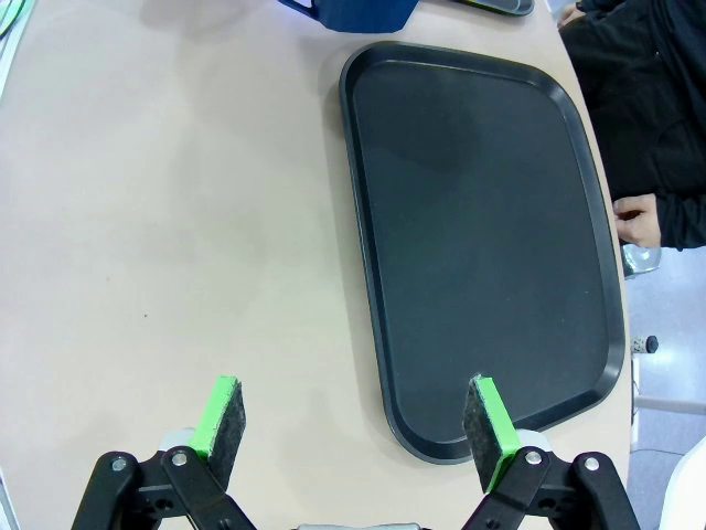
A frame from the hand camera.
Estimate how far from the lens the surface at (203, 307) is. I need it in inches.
Roughly 9.9 in.
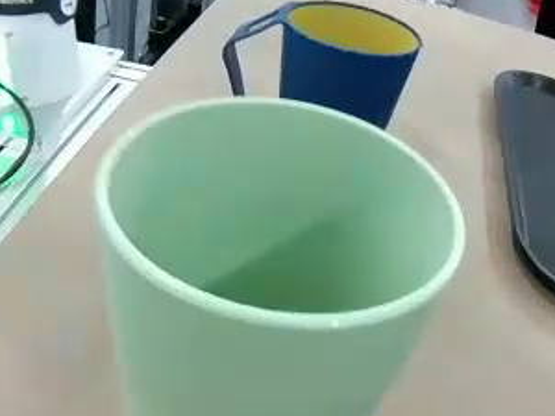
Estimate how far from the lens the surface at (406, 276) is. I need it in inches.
Roughly 7.1 in.
